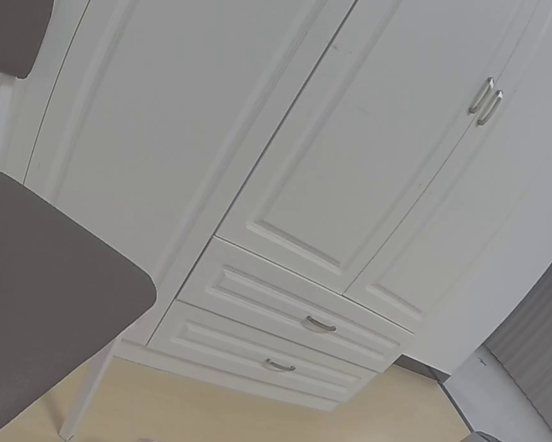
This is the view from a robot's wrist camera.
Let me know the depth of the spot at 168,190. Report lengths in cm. 62.9 cm.
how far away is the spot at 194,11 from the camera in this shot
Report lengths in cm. Maybe 52.0 cm.
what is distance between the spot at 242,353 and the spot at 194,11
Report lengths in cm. About 81.4 cm.
